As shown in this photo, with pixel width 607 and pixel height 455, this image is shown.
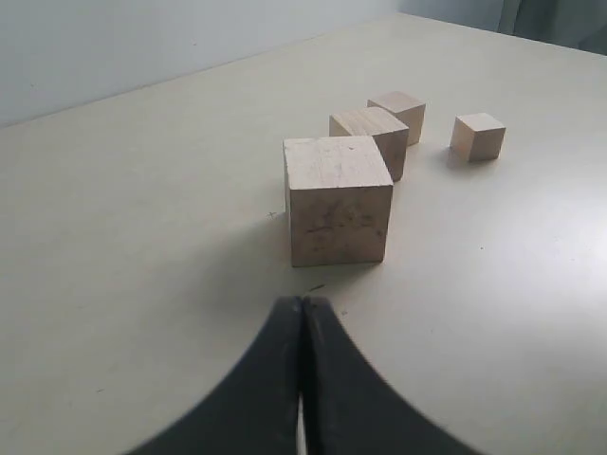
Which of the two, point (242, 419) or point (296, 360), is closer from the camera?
point (242, 419)

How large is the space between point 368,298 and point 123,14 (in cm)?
53.7

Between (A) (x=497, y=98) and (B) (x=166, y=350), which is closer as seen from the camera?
(B) (x=166, y=350)

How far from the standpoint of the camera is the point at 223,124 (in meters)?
0.591

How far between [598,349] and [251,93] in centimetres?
52.0

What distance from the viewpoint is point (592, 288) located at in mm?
343

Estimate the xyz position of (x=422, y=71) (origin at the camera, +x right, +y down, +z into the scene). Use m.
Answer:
(0.183, -0.205, 0.711)

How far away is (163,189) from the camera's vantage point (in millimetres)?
471

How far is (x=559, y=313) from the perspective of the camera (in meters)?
0.326

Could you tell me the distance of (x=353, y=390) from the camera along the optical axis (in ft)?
0.248

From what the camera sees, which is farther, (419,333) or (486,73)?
(486,73)

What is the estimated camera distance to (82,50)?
631 millimetres

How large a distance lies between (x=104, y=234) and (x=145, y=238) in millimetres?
39

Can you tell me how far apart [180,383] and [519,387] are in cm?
20.6

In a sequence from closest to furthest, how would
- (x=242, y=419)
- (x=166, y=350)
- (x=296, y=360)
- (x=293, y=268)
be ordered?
1. (x=242, y=419)
2. (x=296, y=360)
3. (x=166, y=350)
4. (x=293, y=268)

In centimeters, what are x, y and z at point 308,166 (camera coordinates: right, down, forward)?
(0.5, -3.0, 34.8)

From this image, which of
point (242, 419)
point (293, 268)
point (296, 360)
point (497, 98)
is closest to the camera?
point (242, 419)

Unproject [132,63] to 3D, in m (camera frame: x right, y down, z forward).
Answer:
(-0.245, -0.207, 0.681)

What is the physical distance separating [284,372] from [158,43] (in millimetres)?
702

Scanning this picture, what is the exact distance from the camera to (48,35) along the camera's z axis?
1.966 ft

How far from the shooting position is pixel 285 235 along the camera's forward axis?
1.319 feet

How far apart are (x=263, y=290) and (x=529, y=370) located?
18.4 centimetres

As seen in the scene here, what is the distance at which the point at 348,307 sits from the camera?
1.108 feet
